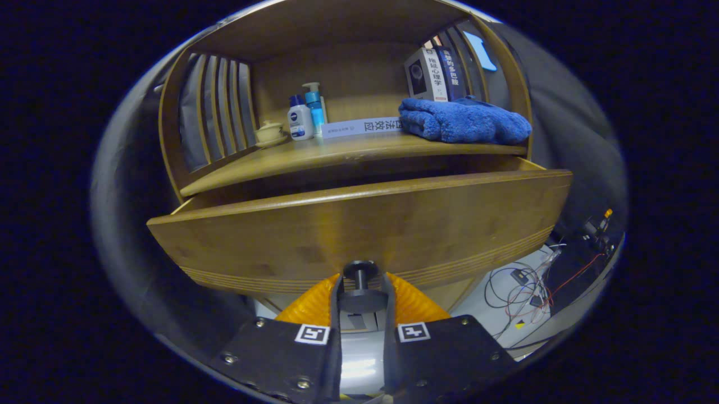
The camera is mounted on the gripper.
the wooden countertop at pixel (337, 154) depth estimate: 17.5 cm
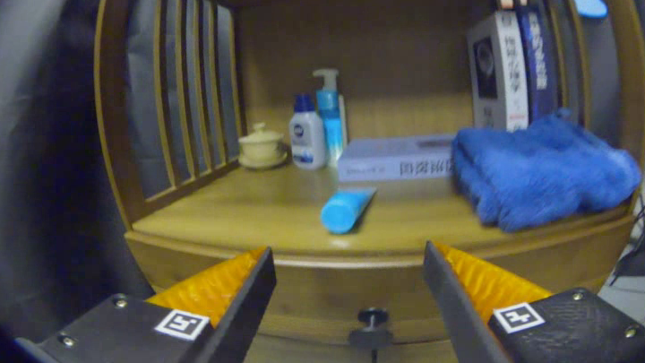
the spot at pixel (219, 228) depth estimate: 28.3 cm
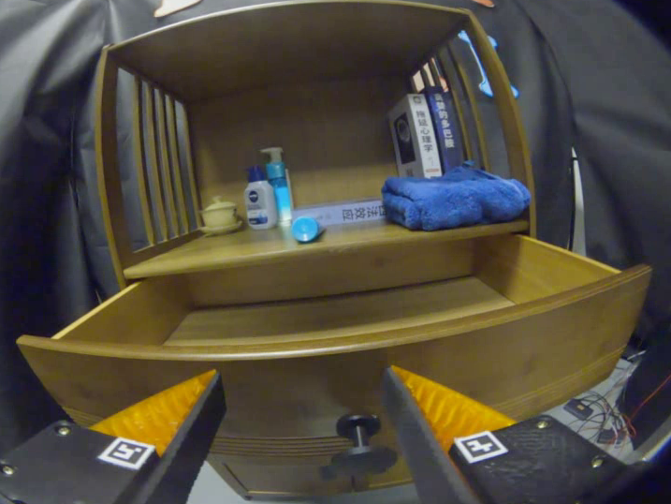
the spot at pixel (159, 435) depth estimate: 7.3 cm
